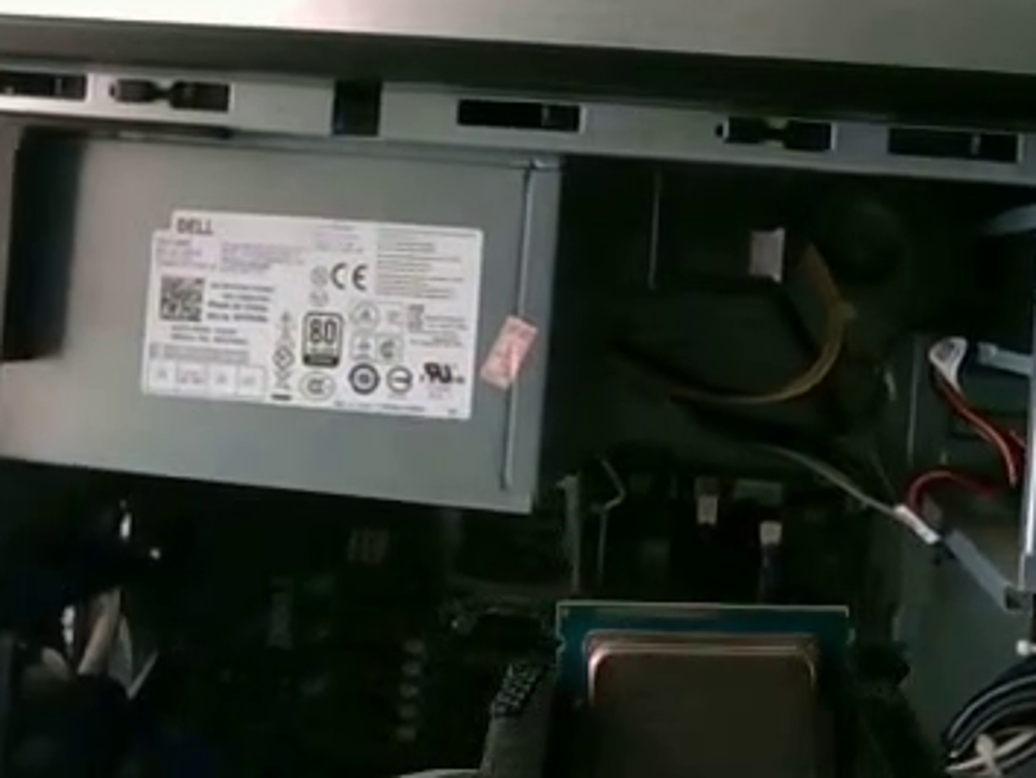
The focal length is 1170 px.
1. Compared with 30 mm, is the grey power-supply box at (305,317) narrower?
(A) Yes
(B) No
B
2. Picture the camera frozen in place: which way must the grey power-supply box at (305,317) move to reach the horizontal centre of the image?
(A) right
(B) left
A
